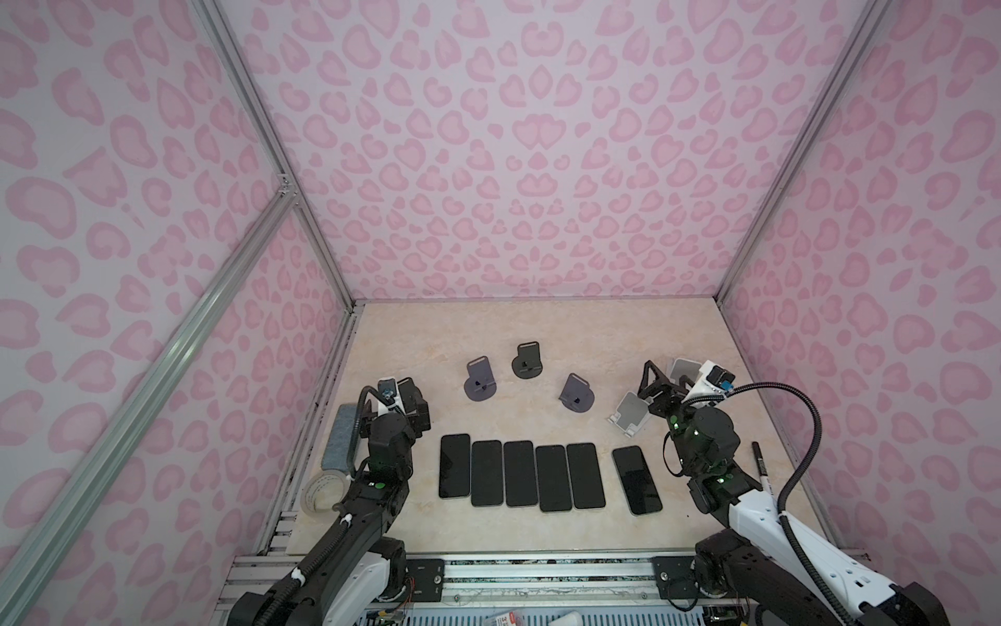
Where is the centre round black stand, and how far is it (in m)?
(527, 364), 1.023 m
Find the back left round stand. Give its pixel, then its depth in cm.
(480, 385), 97.6 cm
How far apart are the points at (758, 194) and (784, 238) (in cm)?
12.9
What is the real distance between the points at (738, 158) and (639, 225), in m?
0.27
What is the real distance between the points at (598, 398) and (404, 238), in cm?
68.6
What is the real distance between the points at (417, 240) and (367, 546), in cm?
78.1
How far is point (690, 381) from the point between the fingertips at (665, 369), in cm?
5.4
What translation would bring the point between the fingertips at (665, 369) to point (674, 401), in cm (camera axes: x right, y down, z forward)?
-1.9, 4.9, -9.1
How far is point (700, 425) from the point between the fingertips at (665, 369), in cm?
21.1
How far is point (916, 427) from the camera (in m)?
0.69
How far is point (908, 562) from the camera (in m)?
0.70
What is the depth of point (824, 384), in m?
0.88
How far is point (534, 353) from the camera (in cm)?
99.9
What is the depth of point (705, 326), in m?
1.18
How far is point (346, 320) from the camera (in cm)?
122.9
